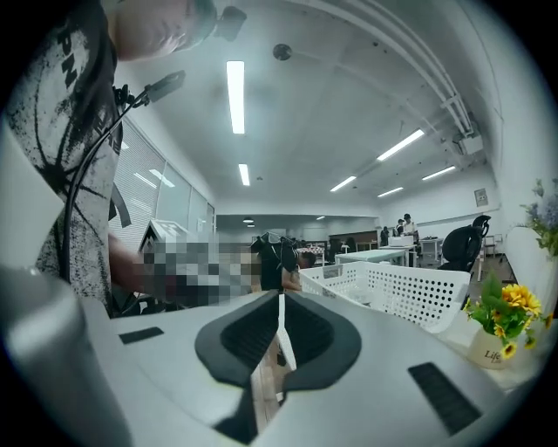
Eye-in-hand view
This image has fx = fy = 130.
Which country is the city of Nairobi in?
Kenya
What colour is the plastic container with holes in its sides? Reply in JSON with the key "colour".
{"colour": "white"}
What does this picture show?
It shows a wide fisheye view from a gripper in a bright office-like room, with a person close by on the left and a table holding a basket and flowers on the right.
Please verify whether the lens is less than 2 m from the spot at column 391, row 180.
No
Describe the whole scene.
A fisheye camera looks out past a gripper into a large room with long ceiling lights and windows along the left. A person in a patterned dark top stands close on the left, and part of the view near them is pixelated. On the right are a perforated container, a small pot of artificial-looking flowers and a black chair, with desks and other people further back.
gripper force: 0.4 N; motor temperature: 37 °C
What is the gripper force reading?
0.4 N
